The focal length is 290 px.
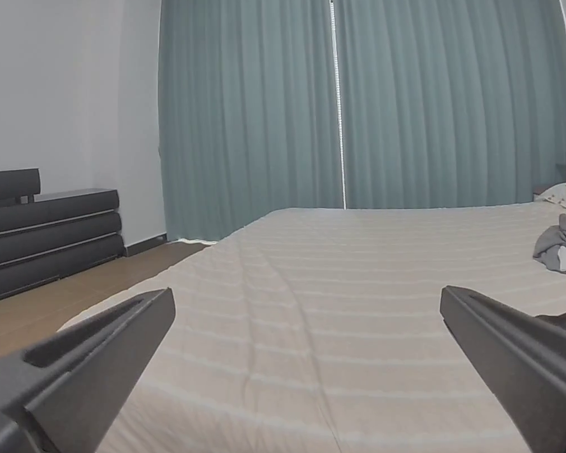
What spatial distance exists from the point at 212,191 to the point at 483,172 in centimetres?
205.1

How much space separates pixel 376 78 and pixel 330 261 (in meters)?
1.416

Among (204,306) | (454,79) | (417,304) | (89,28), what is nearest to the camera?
(417,304)

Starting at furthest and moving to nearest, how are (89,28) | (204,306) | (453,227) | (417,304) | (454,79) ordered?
(89,28), (454,79), (453,227), (204,306), (417,304)

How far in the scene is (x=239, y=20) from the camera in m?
1.924

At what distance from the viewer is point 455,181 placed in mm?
1713

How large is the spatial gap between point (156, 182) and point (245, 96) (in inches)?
44.33

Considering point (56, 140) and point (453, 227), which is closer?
point (453, 227)

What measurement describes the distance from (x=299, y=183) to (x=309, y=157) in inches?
7.94

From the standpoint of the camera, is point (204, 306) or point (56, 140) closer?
point (204, 306)

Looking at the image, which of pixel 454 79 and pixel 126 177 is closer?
pixel 454 79

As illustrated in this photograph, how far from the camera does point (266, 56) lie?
192.5 cm

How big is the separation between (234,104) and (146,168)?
3.157 ft

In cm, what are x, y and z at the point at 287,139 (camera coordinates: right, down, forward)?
(3.0, -62.8, 204.0)

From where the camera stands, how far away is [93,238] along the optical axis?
2.026 meters

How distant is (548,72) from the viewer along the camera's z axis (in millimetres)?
1278

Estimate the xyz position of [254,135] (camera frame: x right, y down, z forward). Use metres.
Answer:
(-0.222, -0.681, 2.119)

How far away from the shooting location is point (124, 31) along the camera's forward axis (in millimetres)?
1862

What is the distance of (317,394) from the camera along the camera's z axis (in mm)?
424

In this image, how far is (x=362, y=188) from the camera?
1946 millimetres

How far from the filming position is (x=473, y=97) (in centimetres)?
151.8

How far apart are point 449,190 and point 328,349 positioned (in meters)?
1.640

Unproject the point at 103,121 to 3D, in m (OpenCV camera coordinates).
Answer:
(-1.491, -0.784, 2.071)
